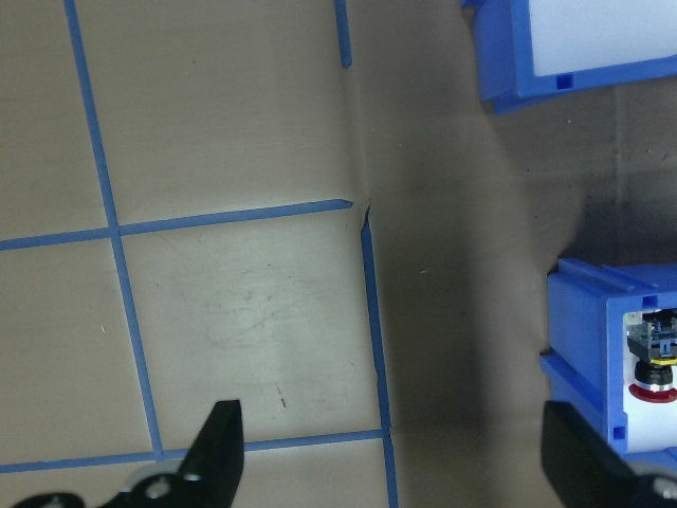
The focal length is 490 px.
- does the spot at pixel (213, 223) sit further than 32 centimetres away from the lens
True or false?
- True.
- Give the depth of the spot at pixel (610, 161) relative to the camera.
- 44.6 centimetres.
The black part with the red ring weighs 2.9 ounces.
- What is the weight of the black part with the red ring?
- The black part with the red ring weighs 2.9 ounces.
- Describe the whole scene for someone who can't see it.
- The camera looks down at a tan surface marked into a grid with strips of tape. On the right are two plastic containers, partly cut off by the edge of the photo, and the lower one has a small part inside. Dark gripper fingers show at the bottom of the view.
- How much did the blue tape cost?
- I can't tell the price of the tape from a photo.
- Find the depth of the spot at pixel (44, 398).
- 50.5 centimetres.
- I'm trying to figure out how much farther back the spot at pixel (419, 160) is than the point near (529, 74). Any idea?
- 14.5 centimetres.
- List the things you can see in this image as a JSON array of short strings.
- ["tan surface", "strips of blue tape", "blue bin with a white inside", "blue bin holding a black part with a red ring", "black gripper fingers"]
